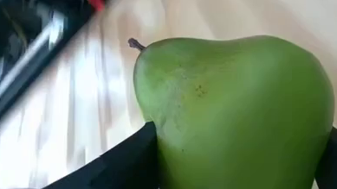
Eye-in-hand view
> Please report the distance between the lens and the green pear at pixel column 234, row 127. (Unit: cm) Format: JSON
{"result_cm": 8.0}
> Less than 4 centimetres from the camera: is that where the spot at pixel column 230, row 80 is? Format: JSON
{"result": false}
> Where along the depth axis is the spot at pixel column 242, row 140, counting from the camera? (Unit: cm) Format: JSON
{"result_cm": 8.0}
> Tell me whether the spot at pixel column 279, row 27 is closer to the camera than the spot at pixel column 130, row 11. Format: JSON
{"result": true}
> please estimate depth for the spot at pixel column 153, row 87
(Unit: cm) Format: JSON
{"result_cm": 10.7}
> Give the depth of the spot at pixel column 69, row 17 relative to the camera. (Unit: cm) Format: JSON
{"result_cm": 54.6}
